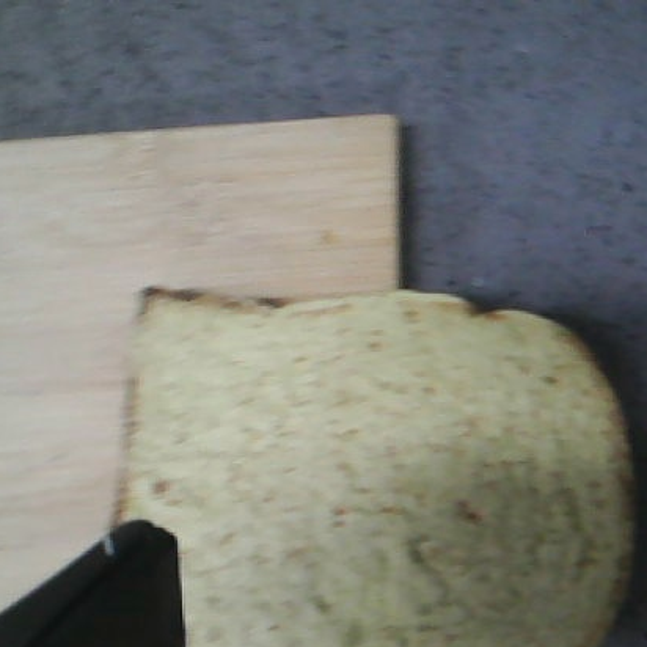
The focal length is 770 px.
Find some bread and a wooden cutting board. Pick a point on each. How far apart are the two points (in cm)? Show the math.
Bread: at (387, 475), depth: about 21.6 cm
Wooden cutting board: at (46, 234), depth: about 25.2 cm
Gap in the image plane: about 13.3 cm
Depth gap = 25.2 - 21.6 = 3.6 cm
Straight-line distance = sqrt(gap in the image plane^2 + depth gap^2) = sqrt(13.3^2 + 3.6^2) = 13.8 cm
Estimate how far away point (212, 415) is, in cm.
22.3
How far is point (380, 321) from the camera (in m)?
0.225
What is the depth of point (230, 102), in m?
0.278
